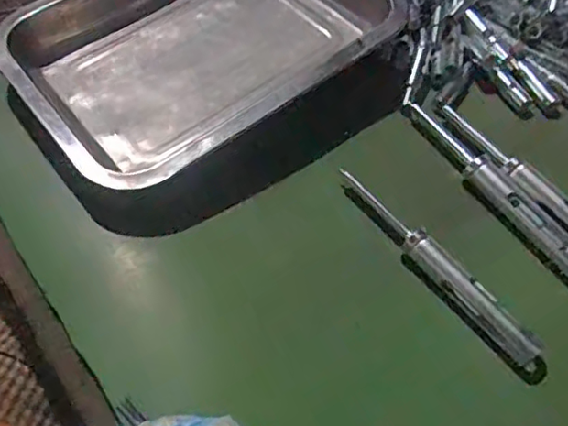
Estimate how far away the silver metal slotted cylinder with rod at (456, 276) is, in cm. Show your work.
Edges: (339, 171), (546, 374)
Actual size ≈ 16.5 cm
Size in pixels = √((546 − 339)² + (374 − 171)²) = 290 px
Focal length ≈ 580 px
Depth = focal length × actual size / size in pixels = 580 × 16.5 / 290 = 33.0 cm
